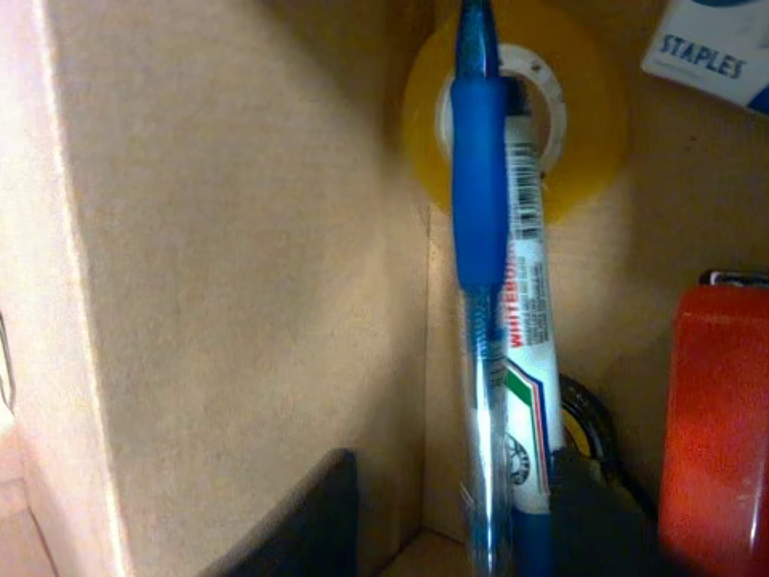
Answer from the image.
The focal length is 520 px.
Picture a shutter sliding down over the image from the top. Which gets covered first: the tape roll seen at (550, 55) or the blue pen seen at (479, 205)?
the tape roll
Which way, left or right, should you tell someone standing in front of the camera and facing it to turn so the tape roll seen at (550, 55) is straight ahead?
left
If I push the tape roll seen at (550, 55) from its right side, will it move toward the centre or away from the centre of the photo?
toward the centre
